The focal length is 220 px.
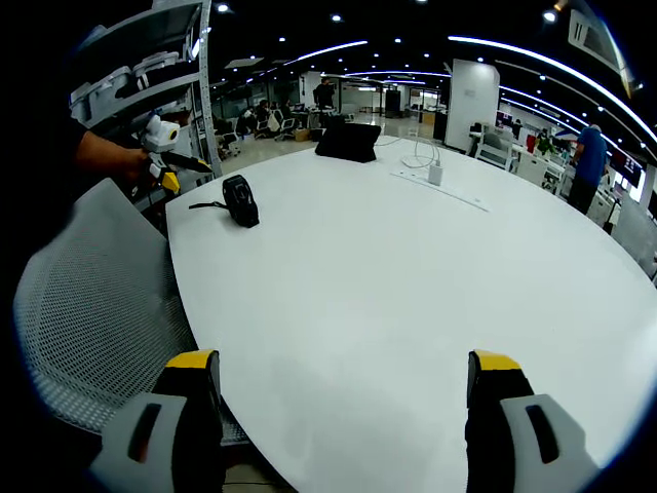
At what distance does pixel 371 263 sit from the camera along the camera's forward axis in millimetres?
304

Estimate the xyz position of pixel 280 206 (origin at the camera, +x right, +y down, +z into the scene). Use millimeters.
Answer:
(-118, -96, 443)

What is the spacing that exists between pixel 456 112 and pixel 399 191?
16.387 feet

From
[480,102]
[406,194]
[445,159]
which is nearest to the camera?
[406,194]

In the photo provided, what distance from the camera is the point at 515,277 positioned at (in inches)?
10.42

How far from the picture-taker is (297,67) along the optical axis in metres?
4.472

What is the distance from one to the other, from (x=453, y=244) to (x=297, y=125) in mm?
5190

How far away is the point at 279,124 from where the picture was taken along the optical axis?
4363 mm

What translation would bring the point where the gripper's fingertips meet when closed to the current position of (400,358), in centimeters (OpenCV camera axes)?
(6.0, 4.5, 6.8)

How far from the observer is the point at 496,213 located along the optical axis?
16.80 inches

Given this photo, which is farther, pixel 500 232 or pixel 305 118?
pixel 305 118

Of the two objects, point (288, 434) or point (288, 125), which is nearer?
point (288, 434)

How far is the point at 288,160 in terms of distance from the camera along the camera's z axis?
0.733 m

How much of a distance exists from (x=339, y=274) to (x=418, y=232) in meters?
0.169

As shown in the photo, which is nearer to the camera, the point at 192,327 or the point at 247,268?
the point at 192,327

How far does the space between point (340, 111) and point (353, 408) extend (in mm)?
6209

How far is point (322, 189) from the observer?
1.657 feet

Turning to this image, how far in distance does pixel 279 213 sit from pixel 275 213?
0.010m

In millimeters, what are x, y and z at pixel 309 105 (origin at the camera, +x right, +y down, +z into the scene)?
(-740, -4010, 4937)

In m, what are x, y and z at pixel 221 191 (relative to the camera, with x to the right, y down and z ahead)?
(-0.333, -0.176, 0.549)

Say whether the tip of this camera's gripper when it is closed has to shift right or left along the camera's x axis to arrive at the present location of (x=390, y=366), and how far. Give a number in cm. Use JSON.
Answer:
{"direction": "right", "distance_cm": 4.9}

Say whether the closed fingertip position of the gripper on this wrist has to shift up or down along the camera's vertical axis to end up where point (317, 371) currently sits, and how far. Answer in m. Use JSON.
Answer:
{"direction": "down", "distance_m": 0.053}

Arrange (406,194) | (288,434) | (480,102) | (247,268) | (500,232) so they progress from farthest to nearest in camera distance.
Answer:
(480,102) → (406,194) → (500,232) → (247,268) → (288,434)

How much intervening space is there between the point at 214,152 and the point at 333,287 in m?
1.121

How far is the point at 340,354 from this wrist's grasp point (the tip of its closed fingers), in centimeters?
8.6

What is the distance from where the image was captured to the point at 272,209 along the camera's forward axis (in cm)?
43.8

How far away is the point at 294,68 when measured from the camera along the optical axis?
4.464m
